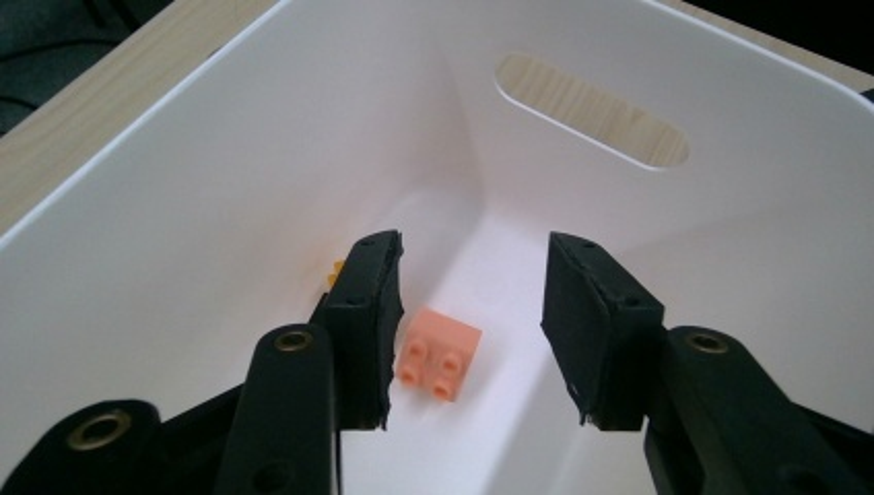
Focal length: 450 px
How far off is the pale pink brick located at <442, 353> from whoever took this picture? approximately 21.4 cm
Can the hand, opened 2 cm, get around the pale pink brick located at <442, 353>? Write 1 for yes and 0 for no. 0
